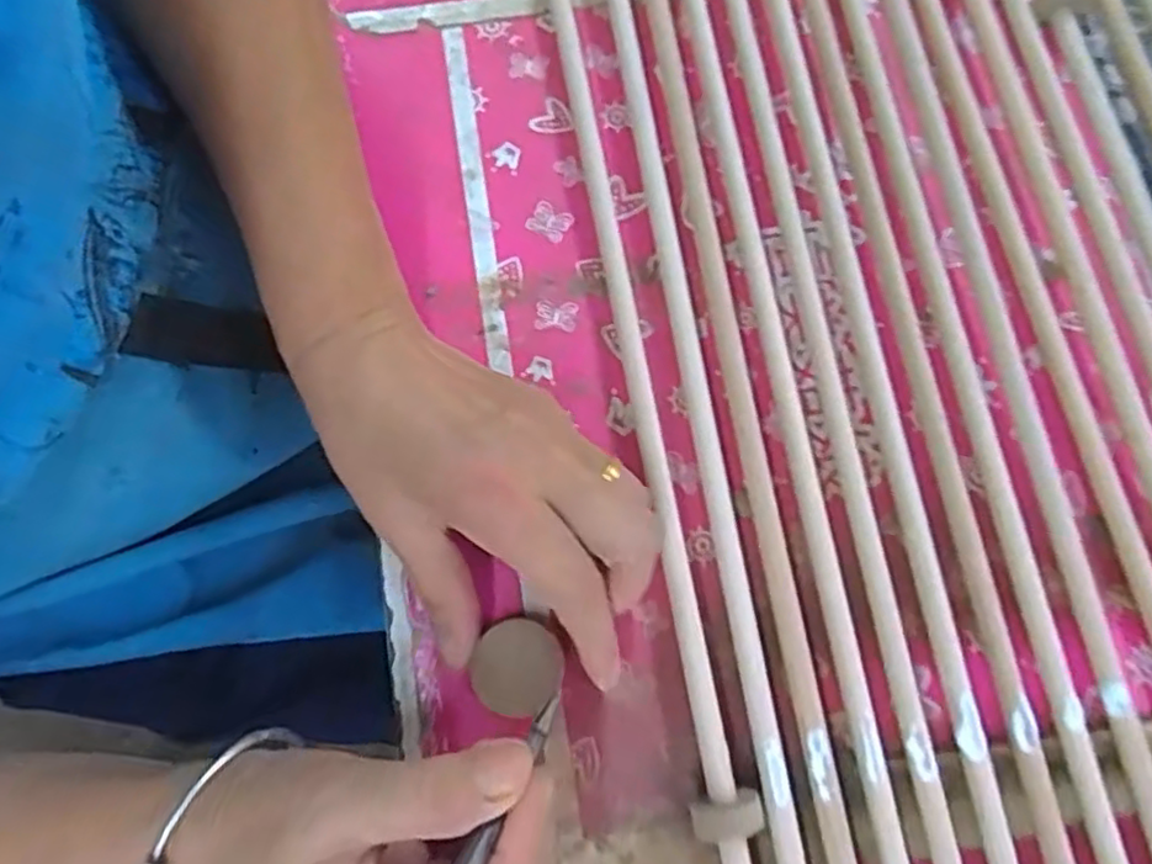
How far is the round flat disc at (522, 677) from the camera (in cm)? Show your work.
Edges: (525, 615), (525, 726)
True size ≈ 4.3 cm
Apparent size = 726 - 615 = 111 px
Focal length ≈ 750 px
Distance = focal length × true size / apparent size = 750 × 4.3 / 111 = 29.1 cm
